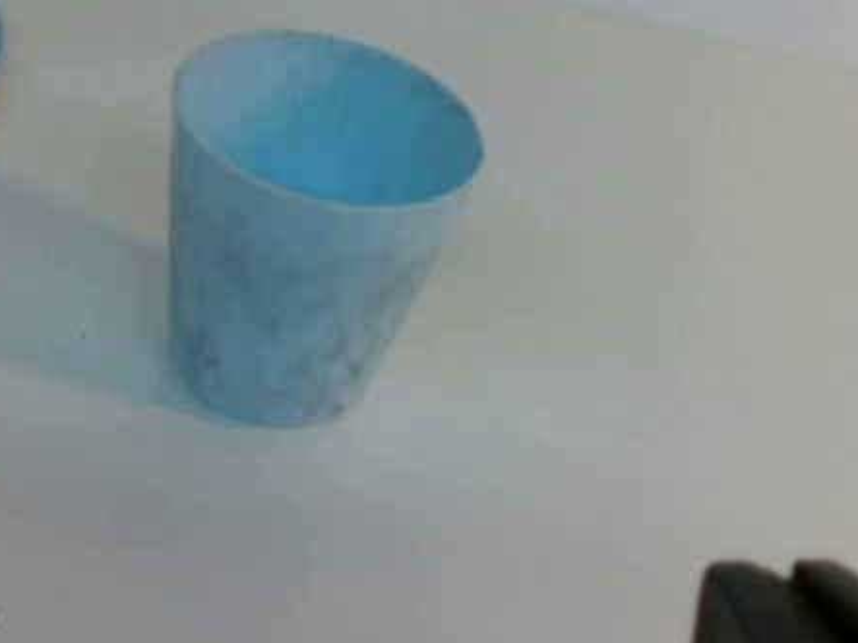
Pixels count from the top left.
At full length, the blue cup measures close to 4.1 in.
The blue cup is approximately 2.7 in in width.
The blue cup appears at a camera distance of 10.2 in.
